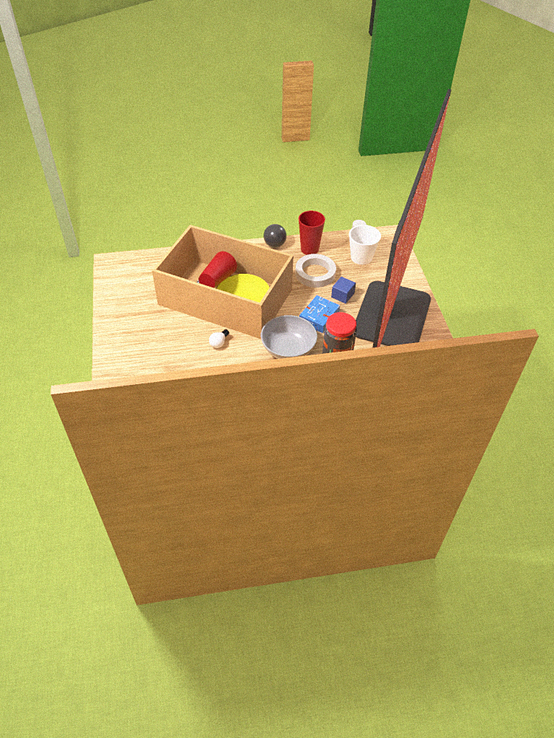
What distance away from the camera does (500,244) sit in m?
3.056

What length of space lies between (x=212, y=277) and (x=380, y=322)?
0.516 meters

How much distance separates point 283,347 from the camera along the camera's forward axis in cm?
165.6

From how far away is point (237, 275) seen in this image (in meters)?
1.776

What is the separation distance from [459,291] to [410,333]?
1.273m

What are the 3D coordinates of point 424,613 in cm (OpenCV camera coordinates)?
(43.6, 72.5, 196.6)

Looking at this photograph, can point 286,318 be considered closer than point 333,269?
Yes

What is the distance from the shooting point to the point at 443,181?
336.6 centimetres

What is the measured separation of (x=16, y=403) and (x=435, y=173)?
231.7cm

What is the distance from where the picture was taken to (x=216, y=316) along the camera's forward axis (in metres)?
1.687

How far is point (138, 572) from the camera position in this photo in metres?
1.802

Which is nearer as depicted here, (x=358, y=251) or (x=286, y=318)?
(x=286, y=318)

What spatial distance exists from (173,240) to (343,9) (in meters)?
2.716

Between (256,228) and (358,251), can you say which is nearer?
(358,251)

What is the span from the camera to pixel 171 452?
138.7 centimetres

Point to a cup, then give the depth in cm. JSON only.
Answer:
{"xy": [218, 269], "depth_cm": 170.3}

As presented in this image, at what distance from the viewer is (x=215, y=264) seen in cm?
171.2

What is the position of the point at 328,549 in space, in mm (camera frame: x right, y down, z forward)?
(147, 515, 1892)
